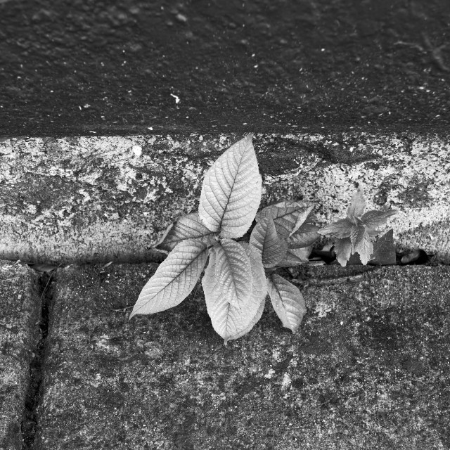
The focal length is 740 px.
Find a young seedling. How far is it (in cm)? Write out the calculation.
Position in the image: (232, 256)
Opposite edges: (212, 325), (250, 135)
Span in pixels = √((250 − 212)² + (325 − 135)²) = 194 px
Actual span ≈ 14.1 cm
Depth = focal length × actual span / span in pixels = 740 × 14.1 / 194 = 53.8 cm
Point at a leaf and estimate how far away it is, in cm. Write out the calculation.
Position in the image: (231, 191)
Opposite edges: (221, 236), (245, 136)
Span in pixels = √((245 − 221)² + (236 − 136)²) = 103 px
Actual span ≈ 7.2 cm
Depth = focal length × actual span / span in pixels = 740 × 7.2 / 103 = 51.7 cm
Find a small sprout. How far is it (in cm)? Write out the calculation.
Position in the image: (356, 230)
Opposite edges: (337, 261), (373, 209)
Span in pixels = √((373 − 337)² + (261 − 209)²) = 63 px
Actual span ≈ 4.6 cm
Depth = focal length × actual span / span in pixels = 740 × 4.6 / 63 = 54.0 cm
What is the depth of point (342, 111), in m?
0.522
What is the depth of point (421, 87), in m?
0.501
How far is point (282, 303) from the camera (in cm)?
56.8
